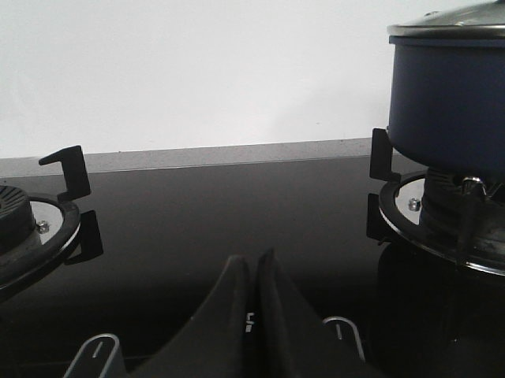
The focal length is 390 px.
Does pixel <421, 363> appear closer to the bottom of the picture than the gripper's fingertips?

Yes.

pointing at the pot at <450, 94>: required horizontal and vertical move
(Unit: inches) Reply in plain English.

Shift 4.9 inches to the right and 1.3 inches up.

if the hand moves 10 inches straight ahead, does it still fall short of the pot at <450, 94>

no

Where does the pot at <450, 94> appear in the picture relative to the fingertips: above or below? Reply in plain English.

In the picture, the pot at <450, 94> is above the fingertips.

